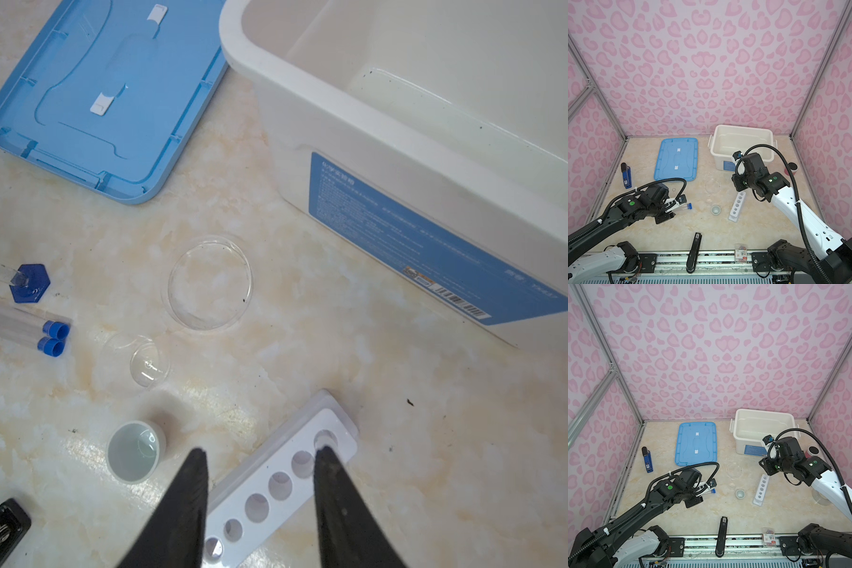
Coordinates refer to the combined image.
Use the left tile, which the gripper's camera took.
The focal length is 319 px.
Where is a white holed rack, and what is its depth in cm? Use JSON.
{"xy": [278, 486], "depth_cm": 23.2}
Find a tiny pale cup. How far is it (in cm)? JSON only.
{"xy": [133, 450], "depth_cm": 27.7}
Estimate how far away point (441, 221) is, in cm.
19.1
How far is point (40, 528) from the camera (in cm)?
28.3
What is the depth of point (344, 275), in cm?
31.3
